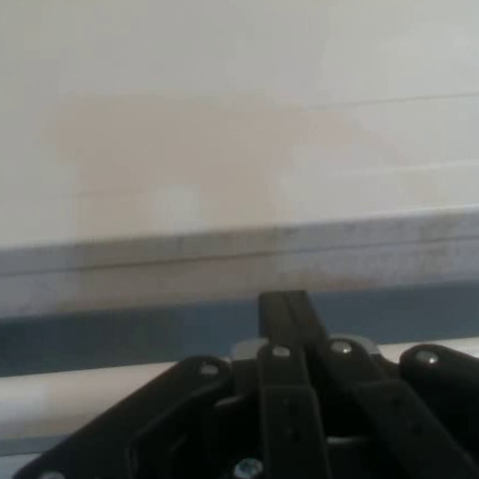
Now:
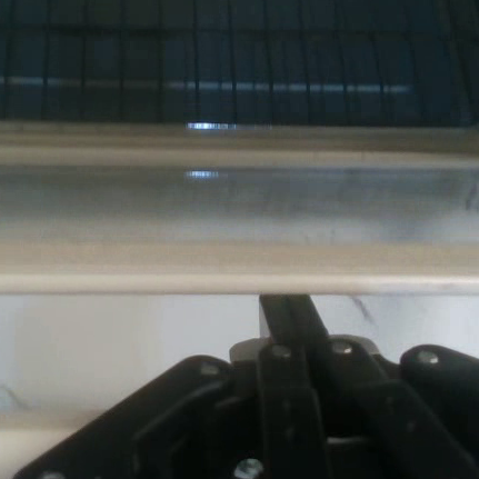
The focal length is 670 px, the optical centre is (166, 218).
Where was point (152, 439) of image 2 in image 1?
on the gripper
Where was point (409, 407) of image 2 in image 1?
on the gripper
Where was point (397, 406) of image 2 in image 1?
on the gripper
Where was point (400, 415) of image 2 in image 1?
on the gripper
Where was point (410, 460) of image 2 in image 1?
on the gripper
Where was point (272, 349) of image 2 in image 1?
on the gripper
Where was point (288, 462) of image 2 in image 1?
on the gripper
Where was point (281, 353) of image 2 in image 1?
on the gripper
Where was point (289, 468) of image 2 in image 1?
on the gripper
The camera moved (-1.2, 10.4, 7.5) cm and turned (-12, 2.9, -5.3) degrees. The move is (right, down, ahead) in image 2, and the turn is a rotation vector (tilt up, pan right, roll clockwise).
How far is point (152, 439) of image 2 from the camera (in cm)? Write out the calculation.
Same point in image 1: it moves with the camera, so can't triangulate
Estimated depth ≈ 11.4 cm
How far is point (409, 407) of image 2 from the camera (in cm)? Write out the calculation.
Same point in image 1: it moves with the camera, so can't triangulate
Estimated depth ≈ 10.9 cm
